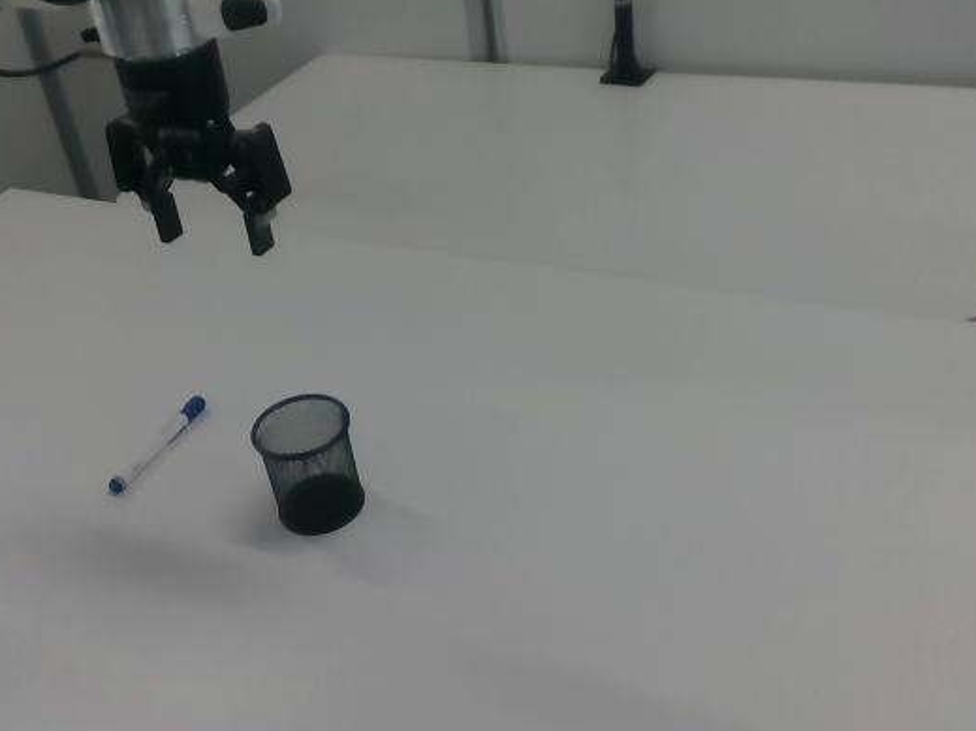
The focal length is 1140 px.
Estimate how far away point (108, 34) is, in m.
0.795
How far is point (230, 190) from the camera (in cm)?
86.2
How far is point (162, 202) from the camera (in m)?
0.919
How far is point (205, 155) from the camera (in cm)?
85.7
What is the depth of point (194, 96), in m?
0.823
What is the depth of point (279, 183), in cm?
86.5
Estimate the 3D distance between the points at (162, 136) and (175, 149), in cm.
1.4
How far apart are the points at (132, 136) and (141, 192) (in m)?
0.046
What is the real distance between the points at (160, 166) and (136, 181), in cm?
4.9
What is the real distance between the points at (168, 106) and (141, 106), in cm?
2.1
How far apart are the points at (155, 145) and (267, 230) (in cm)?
10.7
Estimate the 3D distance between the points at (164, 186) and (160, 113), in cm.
10.9
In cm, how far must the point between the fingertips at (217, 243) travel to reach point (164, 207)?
5.2
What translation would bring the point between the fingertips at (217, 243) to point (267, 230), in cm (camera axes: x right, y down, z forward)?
4.7, -0.8, -3.6
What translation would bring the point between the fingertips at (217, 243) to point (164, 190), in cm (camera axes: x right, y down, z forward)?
-4.3, -4.3, 0.2
